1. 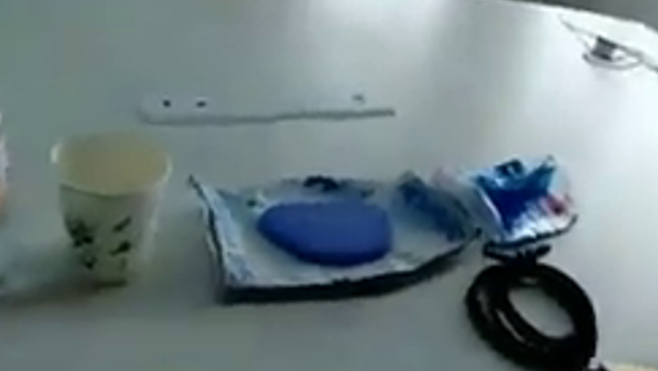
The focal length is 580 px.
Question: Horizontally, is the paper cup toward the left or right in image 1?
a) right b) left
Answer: b) left

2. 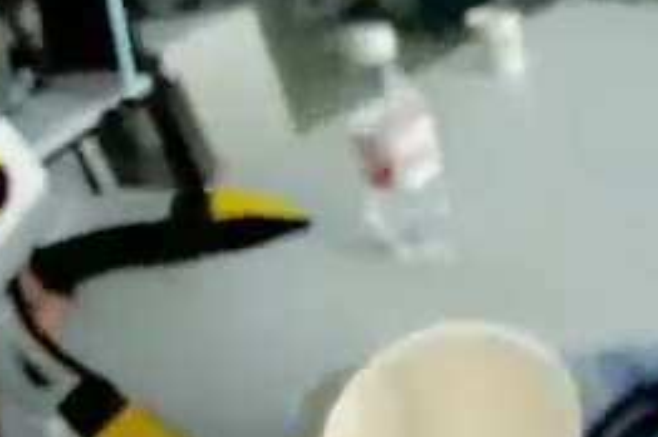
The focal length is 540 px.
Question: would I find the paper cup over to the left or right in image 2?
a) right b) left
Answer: a) right

